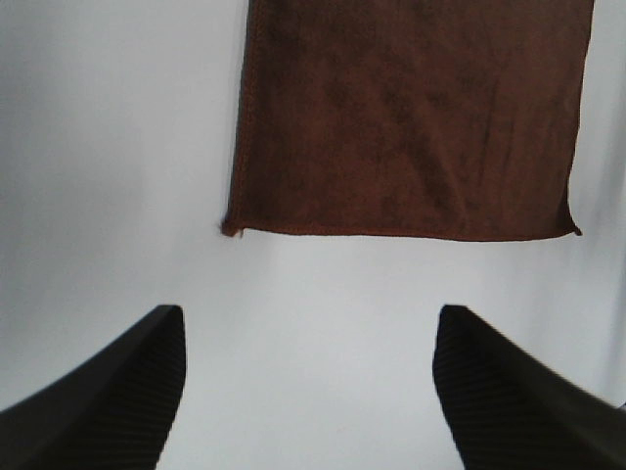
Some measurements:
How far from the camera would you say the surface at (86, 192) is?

0.156 meters.

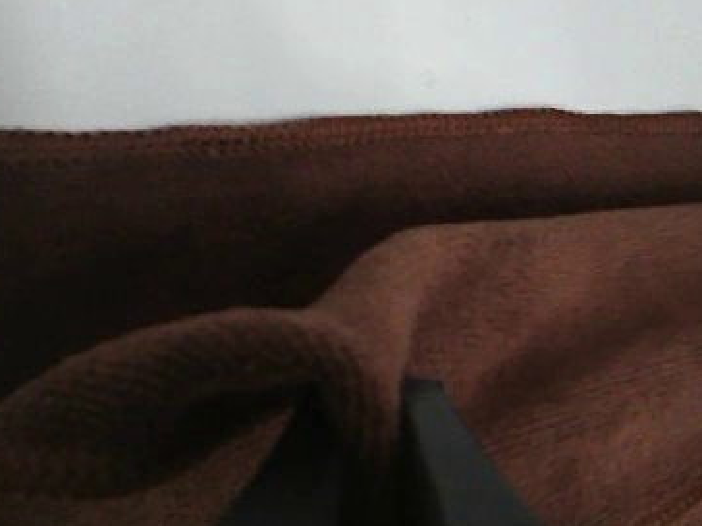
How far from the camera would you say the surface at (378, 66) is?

0.200 meters.

